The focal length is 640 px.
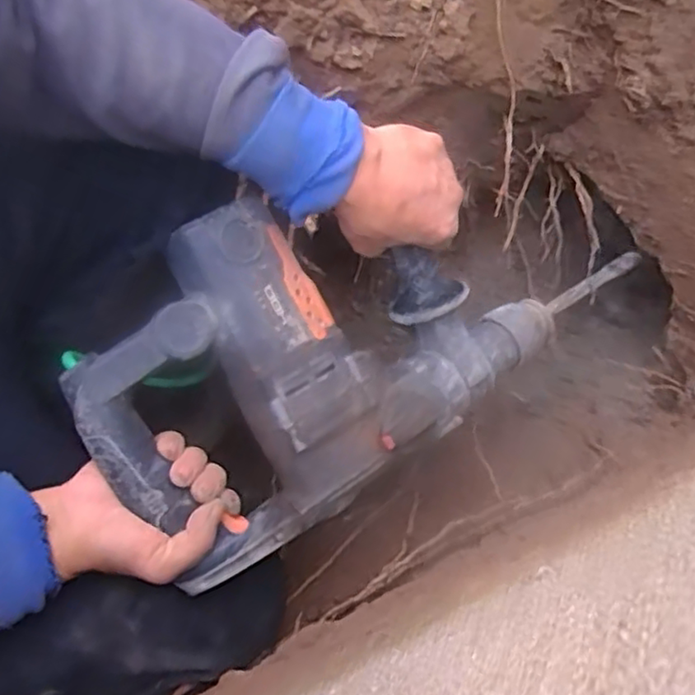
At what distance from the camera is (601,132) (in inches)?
22.25

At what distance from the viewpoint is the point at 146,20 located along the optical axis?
344 millimetres

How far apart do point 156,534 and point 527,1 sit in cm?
50.2

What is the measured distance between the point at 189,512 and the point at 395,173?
0.269 m

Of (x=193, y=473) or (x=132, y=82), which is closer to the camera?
(x=132, y=82)

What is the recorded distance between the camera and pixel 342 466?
47.1 centimetres

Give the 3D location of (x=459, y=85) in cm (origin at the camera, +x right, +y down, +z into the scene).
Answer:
(10.0, -23.3, 57.1)

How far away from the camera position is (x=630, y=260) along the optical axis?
25.22 inches

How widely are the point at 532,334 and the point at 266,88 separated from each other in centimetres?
31.3

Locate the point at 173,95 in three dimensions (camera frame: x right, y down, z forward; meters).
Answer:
(-0.098, -0.142, 0.362)

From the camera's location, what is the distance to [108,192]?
1.394ft

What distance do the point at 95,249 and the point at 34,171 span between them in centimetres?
6.0

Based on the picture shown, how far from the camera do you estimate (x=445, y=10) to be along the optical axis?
0.521 meters

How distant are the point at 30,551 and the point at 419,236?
32.7cm

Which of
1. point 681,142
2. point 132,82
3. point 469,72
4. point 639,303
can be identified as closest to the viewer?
point 132,82

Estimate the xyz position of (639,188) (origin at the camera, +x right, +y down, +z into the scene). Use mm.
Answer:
(250, -137, 552)

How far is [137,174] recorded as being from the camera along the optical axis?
421 mm

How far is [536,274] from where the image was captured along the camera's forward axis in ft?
2.526

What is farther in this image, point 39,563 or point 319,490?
point 319,490

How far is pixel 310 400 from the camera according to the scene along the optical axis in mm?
455

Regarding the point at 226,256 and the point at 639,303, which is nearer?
the point at 226,256

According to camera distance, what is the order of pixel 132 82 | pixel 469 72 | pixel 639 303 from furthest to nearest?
1. pixel 639 303
2. pixel 469 72
3. pixel 132 82

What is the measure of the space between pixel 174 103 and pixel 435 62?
0.262 metres
